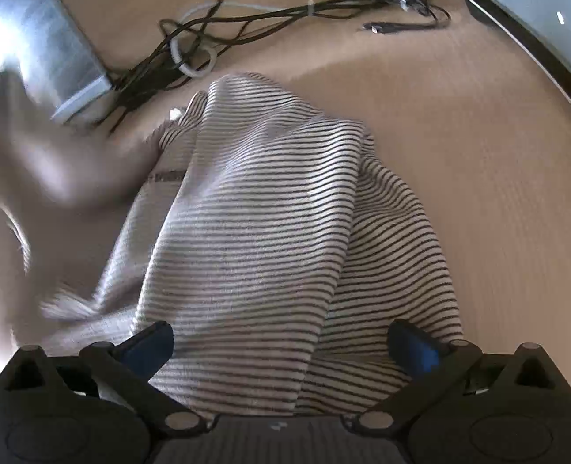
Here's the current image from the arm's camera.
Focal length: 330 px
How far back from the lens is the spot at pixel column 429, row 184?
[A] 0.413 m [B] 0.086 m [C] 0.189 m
C
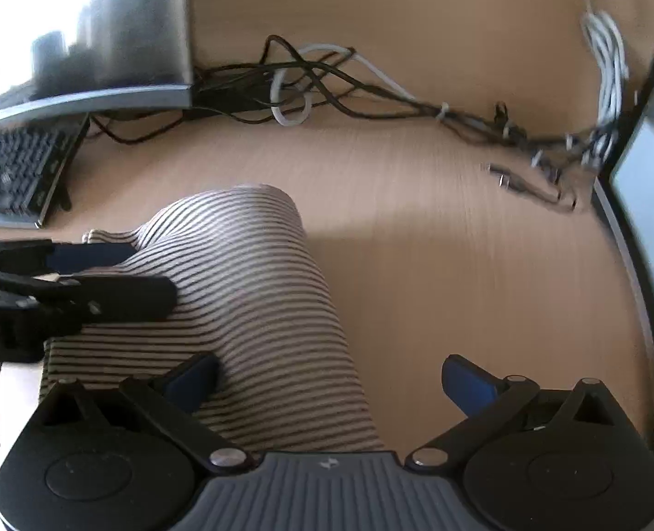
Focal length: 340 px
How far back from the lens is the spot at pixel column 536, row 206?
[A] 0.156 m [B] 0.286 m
B
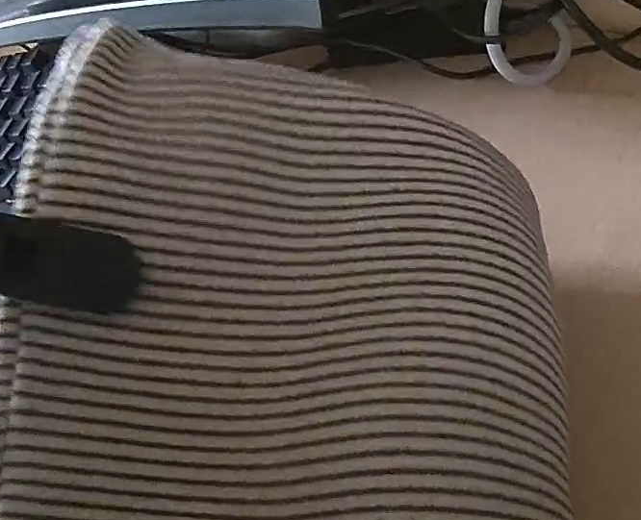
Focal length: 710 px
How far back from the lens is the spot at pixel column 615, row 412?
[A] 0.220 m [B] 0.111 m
A
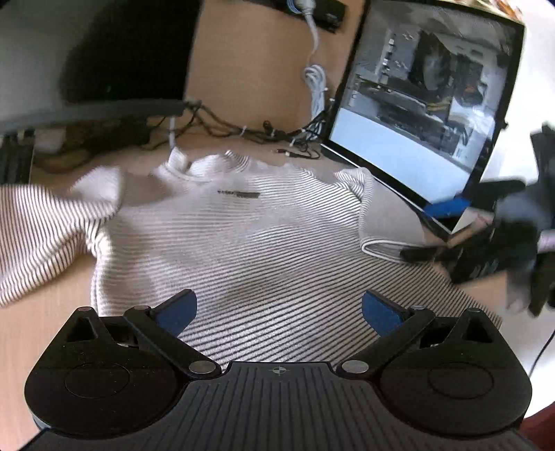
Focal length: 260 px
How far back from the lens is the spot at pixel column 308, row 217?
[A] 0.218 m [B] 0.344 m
B
